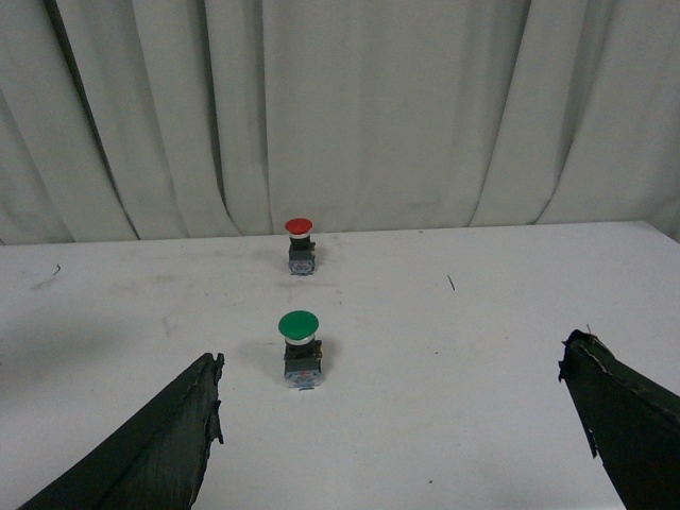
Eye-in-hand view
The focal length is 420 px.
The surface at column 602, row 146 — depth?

Approx. 24.6 in

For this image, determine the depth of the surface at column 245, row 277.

Approx. 23.9 in

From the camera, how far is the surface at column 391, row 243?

Approx. 26.9 in

